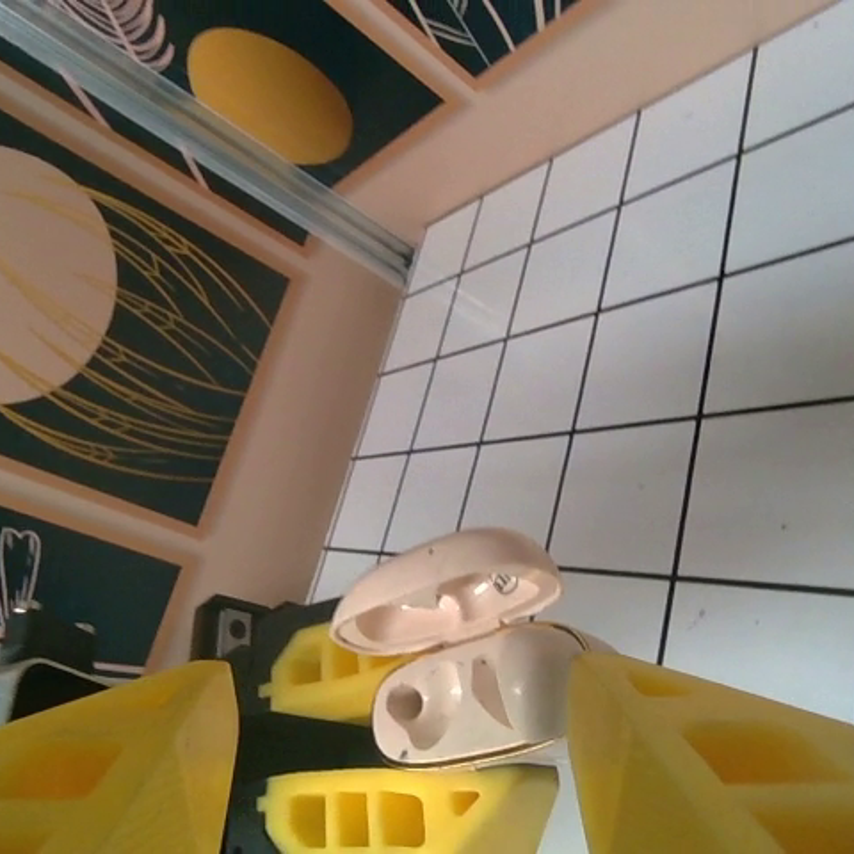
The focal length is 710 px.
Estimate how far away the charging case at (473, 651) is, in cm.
12.9
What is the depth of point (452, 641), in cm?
14.2
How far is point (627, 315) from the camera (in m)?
0.510
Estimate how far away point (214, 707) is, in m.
0.085
